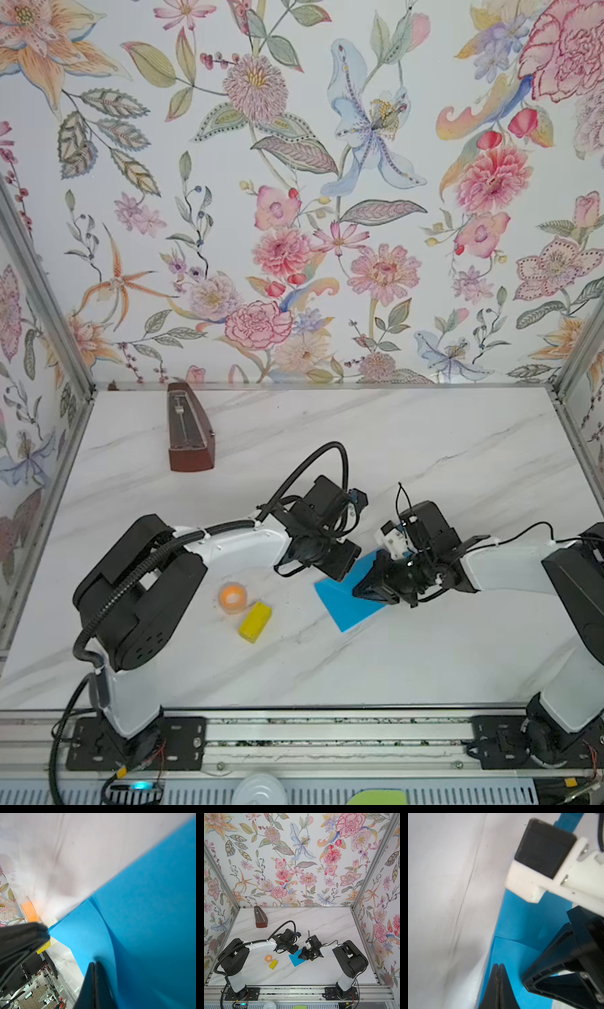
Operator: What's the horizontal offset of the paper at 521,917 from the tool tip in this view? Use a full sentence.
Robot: Lining my fingers up with the paper at 521,917 takes a sideways move of 0.029 m to the right.
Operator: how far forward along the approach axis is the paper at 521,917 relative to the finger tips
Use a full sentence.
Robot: Projected onto the approach axis, the distance from the fingertips to the paper at 521,917 comes to 0.053 m.
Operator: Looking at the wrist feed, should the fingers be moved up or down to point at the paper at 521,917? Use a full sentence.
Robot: Pointing the TCP at the paper at 521,917 means moving it in the image up.
